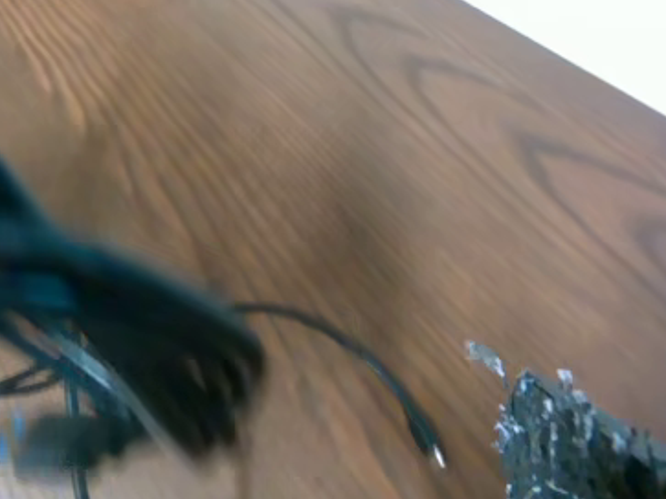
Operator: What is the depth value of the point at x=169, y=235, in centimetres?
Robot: Somewhere near 37.4 centimetres.
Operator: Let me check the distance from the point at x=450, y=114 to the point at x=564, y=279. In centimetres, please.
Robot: My estimate is 14.8 centimetres.
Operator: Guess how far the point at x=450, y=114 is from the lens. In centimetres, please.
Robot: 45.7 centimetres from the camera.
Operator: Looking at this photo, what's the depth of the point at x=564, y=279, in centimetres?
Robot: 38.2 centimetres.
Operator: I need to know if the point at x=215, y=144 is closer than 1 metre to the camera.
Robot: Yes.
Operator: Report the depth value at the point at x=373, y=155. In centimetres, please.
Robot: Estimated at 42.8 centimetres.
